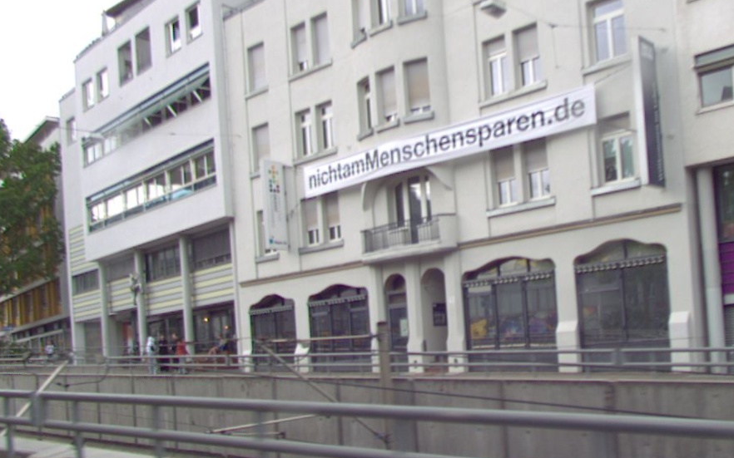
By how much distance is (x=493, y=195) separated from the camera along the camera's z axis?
90.1 ft

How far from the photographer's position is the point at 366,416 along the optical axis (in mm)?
15093

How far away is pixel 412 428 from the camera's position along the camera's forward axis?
14.3 meters

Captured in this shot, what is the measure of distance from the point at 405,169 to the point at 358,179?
2447mm

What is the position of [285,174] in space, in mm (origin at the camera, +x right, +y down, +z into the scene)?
(-3299, -2132, 34802)

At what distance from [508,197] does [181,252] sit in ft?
64.2

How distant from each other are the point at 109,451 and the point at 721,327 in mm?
16862

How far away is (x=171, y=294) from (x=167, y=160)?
22.0 ft

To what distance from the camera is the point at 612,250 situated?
24.4 meters

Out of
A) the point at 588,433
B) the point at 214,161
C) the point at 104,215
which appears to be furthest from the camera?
the point at 104,215

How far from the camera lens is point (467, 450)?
13.3 metres

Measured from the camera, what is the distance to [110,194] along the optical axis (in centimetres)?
4655

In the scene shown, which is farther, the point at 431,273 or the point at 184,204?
the point at 184,204

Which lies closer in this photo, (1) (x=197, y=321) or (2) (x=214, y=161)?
(2) (x=214, y=161)

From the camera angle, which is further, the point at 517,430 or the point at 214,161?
the point at 214,161

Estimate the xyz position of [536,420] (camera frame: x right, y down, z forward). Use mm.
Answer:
(2610, 2860, 12426)

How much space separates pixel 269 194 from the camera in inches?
1345

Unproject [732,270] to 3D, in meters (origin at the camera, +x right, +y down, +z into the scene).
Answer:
(10.11, 1.10, 22.27)

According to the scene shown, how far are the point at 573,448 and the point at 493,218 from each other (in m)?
15.7

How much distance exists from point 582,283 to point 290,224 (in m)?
13.7

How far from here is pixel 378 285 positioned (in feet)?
100

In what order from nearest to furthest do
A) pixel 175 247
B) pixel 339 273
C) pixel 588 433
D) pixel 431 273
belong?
pixel 588 433 → pixel 431 273 → pixel 339 273 → pixel 175 247

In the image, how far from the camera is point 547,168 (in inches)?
1017
